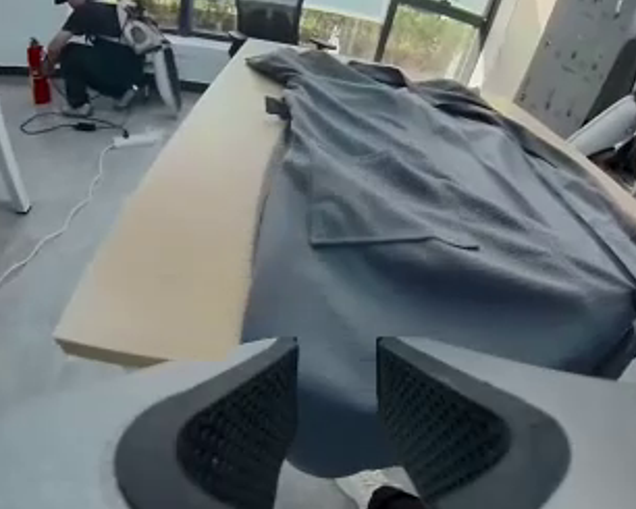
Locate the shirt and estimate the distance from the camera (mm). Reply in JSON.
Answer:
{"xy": [449, 202], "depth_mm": 343}

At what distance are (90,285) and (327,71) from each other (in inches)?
23.86

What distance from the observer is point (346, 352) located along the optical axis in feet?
0.725

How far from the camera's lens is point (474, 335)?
25.0 cm

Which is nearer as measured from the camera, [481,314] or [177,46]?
[481,314]

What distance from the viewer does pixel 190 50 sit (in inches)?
76.36

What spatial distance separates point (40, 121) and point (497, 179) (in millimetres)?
2409

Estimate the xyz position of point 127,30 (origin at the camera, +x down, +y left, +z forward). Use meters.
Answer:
(-1.191, 1.095, 1.311)

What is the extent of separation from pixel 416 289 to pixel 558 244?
0.718 ft

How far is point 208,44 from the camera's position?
6.469ft

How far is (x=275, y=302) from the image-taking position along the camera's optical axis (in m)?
0.233

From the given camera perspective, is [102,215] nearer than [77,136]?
Yes

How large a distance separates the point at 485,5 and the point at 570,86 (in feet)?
3.358

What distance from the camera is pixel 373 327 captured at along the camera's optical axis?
236 mm

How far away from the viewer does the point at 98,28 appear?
1295 millimetres

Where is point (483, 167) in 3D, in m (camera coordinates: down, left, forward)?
(-0.136, -0.274, 0.464)

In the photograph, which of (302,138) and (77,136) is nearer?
(302,138)

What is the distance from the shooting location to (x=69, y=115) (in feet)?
5.243
